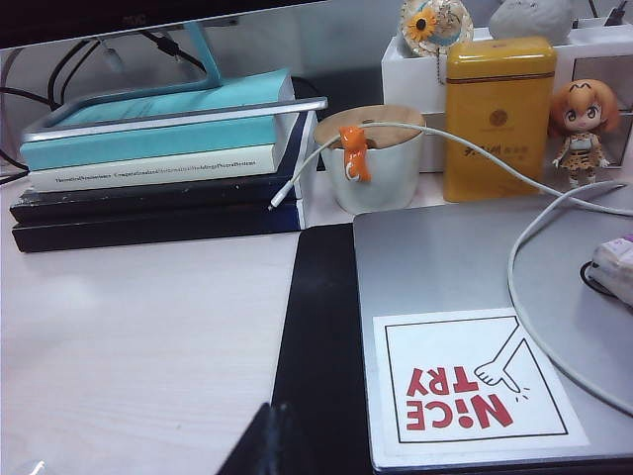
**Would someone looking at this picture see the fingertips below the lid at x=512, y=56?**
yes

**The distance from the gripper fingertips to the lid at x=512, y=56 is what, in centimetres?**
35.2 centimetres

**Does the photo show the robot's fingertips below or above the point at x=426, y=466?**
above

